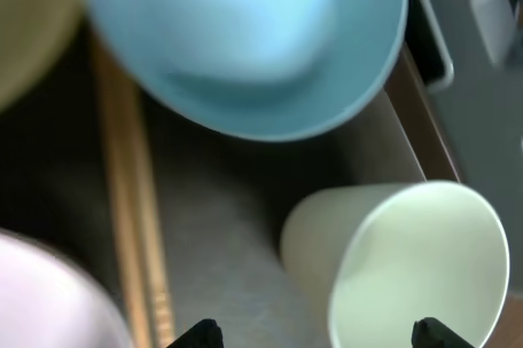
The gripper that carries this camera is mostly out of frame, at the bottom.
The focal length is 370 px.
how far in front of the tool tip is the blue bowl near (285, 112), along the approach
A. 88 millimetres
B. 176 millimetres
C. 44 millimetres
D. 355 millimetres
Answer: A
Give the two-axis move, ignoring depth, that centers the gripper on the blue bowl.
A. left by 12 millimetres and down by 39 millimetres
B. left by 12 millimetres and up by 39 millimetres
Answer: B
